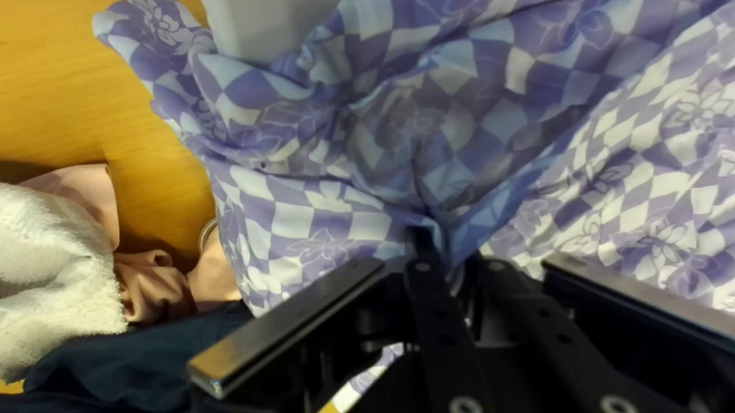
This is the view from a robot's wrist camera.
[INFO] the spot at <186, 202> depth (centimeters): 34.6
[INFO] the spot at <212, 382> range from camera (centimeters): 7.8
[INFO] d(the spot at <151, 190>, the spot at <186, 202>) (centimeters): 2.7
[INFO] distance from the spot at <212, 382> to the spot at <107, 202> (centimeters): 27.9
[INFO] the spot at <39, 243> depth (centimeters): 26.2
[INFO] 3D distance between the spot at <66, 61> and the spot at <39, 243> (centimeters): 11.6
